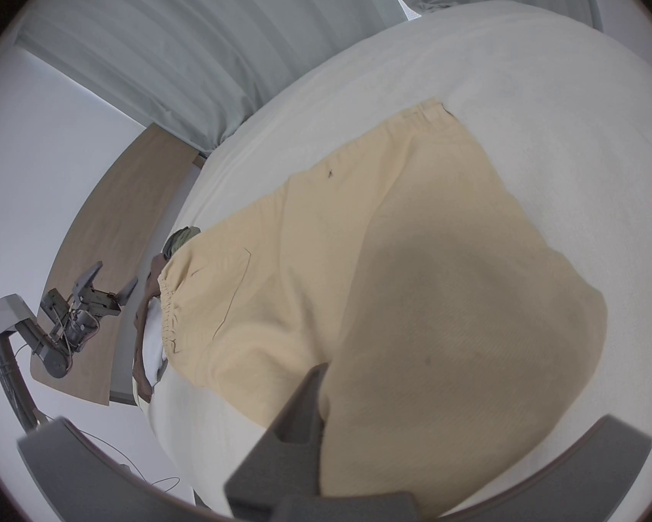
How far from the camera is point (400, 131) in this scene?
6.16 inches

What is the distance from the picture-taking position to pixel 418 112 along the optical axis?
151mm

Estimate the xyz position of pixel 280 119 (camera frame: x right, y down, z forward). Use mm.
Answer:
(-139, -420, 509)

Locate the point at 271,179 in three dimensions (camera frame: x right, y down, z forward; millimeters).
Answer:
(-96, -143, 329)

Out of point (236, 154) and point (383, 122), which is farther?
point (236, 154)

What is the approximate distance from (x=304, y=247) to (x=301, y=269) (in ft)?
0.064

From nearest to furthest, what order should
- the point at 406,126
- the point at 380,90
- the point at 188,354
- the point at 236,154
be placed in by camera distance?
1. the point at 406,126
2. the point at 188,354
3. the point at 380,90
4. the point at 236,154

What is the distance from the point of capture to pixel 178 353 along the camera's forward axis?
0.206m

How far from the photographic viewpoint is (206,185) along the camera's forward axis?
721 millimetres

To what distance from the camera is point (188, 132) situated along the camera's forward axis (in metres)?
0.997

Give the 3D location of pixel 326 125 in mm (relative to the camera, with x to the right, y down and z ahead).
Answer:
(0, -231, 299)

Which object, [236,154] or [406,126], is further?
[236,154]

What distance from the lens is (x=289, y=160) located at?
0.318m

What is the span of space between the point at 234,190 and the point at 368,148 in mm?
382

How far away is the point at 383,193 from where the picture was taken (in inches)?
5.71

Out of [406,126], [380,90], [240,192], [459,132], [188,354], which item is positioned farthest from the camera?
[240,192]

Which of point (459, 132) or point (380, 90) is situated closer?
point (459, 132)

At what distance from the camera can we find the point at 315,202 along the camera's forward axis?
7.13 inches

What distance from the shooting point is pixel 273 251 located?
19.5 centimetres

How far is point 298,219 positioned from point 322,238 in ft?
0.124

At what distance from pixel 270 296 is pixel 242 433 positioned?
0.156m

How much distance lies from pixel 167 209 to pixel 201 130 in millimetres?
558

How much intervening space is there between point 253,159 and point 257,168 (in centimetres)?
9.0
